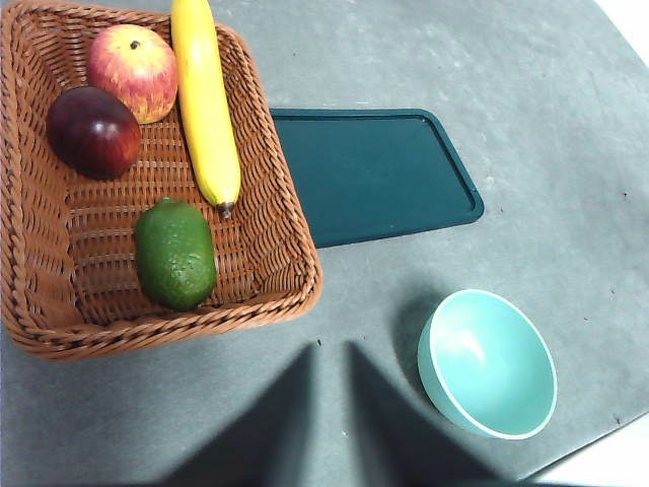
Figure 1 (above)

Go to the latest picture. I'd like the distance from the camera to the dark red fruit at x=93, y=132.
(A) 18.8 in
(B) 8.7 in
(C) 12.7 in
C
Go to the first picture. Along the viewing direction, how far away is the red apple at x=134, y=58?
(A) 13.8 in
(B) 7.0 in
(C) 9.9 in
A
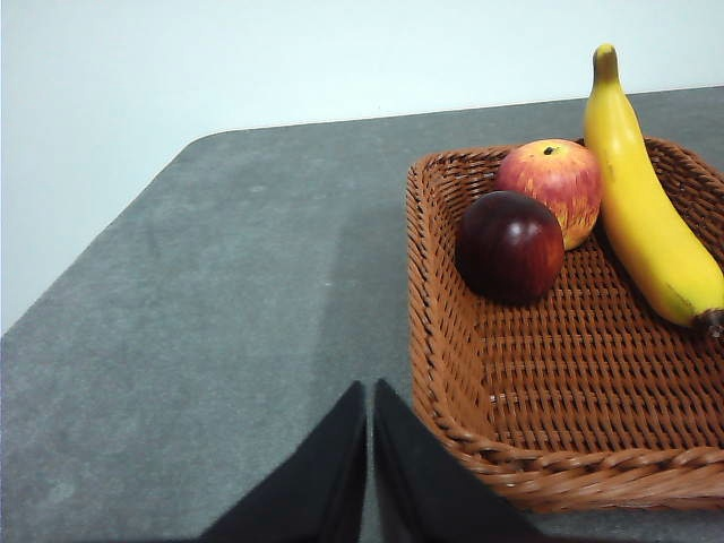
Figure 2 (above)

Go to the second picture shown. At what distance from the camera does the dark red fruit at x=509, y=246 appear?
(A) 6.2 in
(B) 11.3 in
B
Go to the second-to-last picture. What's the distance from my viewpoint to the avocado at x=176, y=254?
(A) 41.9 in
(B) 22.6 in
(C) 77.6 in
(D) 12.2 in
D
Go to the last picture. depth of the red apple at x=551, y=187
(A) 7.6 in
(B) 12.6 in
B
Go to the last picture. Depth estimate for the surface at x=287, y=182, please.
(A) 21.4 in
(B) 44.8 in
A
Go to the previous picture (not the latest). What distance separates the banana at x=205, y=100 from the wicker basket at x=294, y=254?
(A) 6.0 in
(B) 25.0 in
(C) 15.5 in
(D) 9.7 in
A
